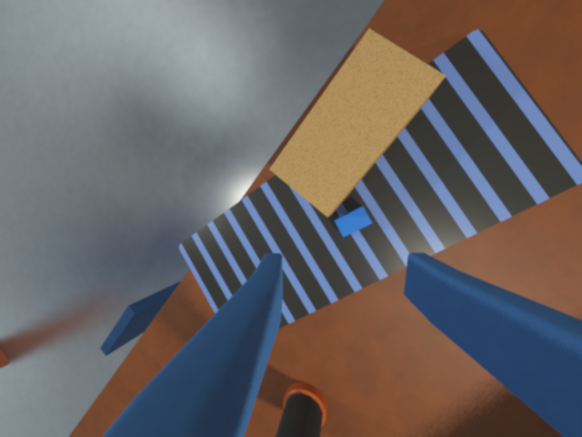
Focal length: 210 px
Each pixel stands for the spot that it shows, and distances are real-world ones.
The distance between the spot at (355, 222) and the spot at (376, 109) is 17 cm.
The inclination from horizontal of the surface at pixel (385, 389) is 0 degrees.
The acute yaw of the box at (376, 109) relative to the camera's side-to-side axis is 51 degrees.
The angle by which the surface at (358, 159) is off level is 0 degrees.
